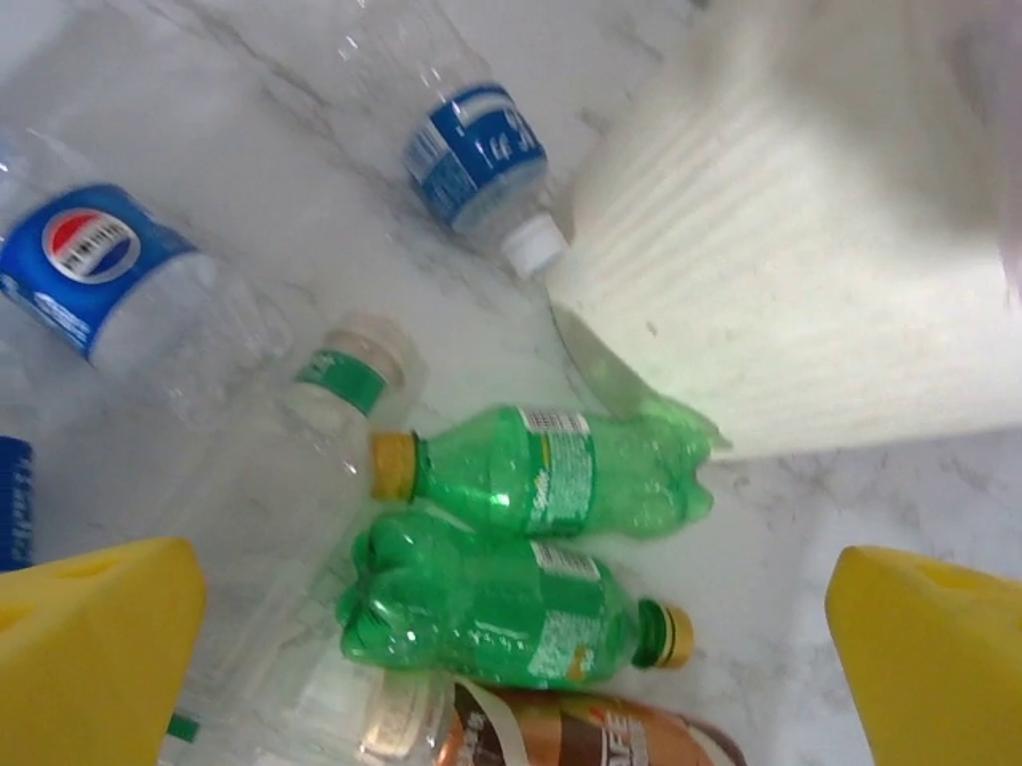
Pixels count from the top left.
Question: If the bottle at (516, 471) stays put and the green label at (345, 375) is nudged so they separate, which way is the green label at (345, 375) nudged, right or left, as the camera sees it?
Answer: left

Question: To drag a selection box from the center of the blue label at (72, 259) to the center of the bottle at (516, 471) in top-origin pixel coordinates, would the y displacement be positive or negative?
Answer: positive

Question: Pushing the blue label at (72, 259) over toward the green label at (345, 375): left or right, camera view?
Answer: right

Question: Does a band rising from the image's bottom edge touch the blue label at (72, 259) before it touches the bottle at (516, 471)?
Answer: no

Question: A curtain drawn sideways across the camera's view hides the blue label at (72, 259) sooner than the bottle at (516, 471). Was it drawn from the left or right?
Answer: left

